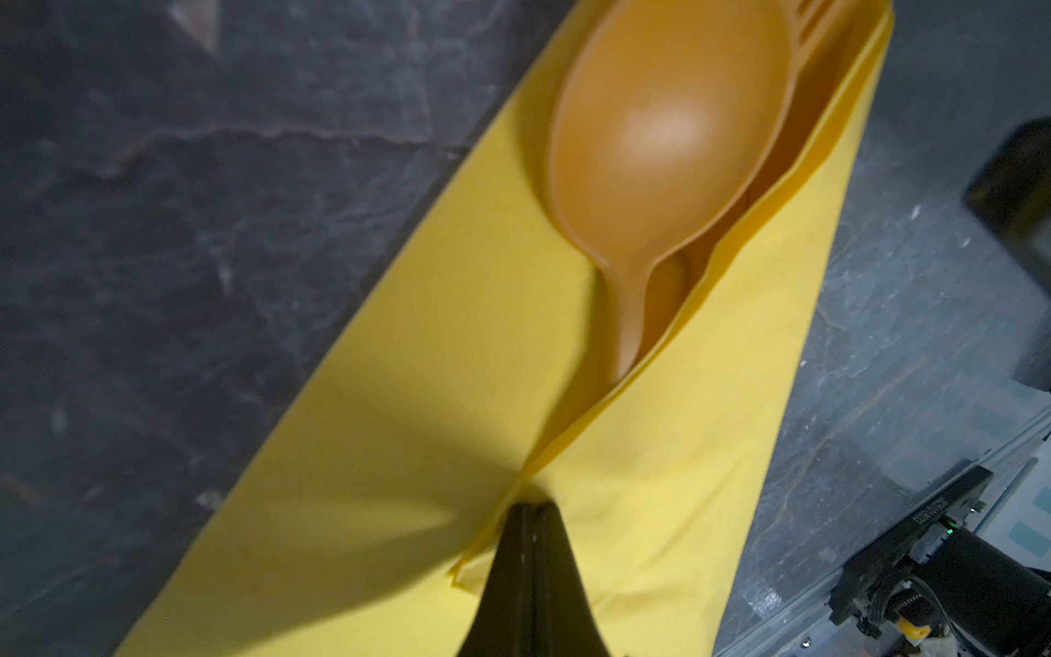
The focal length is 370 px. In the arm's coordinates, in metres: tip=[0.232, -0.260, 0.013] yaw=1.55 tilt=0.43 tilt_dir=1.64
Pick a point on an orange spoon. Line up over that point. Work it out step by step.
Orange spoon: at (665, 130)
Spot straight below the gripper: (522, 514)
Offset right in the image ≈ 0.022 m
Offset up in the image ≈ 0.086 m
Image right, in the arm's axes = (cos(yaw), sin(yaw)) = (cos(1.55), sin(1.55)) = (0.021, 1.000)
Image up, in the arm's axes = (-sin(yaw), cos(yaw)) = (-1.000, 0.021)
Move = offset right × image right + offset up × image up = 0.022 × (0.021, 1.000) + 0.086 × (-1.000, 0.021) = (-0.086, 0.024) m
Goal = tip + move = (0.232, -0.260) + (-0.086, 0.024) = (0.146, -0.236) m
Length of the move = √((-0.086)² + 0.024²) = 0.089 m
Lined up before the move (within 0.02 m)? 0.089 ≥ 0.02, so no
